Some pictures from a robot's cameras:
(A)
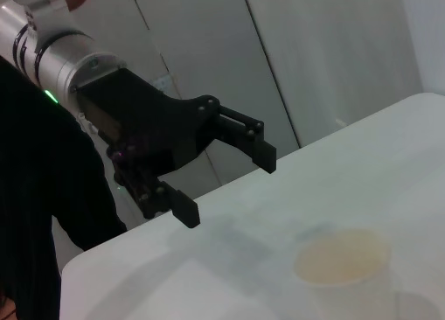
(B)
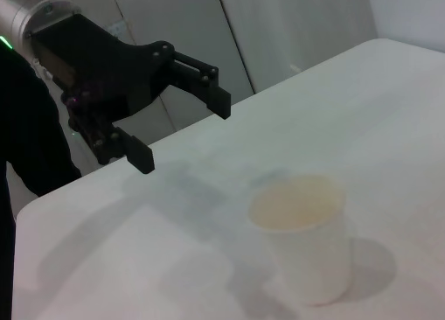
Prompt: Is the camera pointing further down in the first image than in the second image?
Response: No

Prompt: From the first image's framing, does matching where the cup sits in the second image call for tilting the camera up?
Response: No

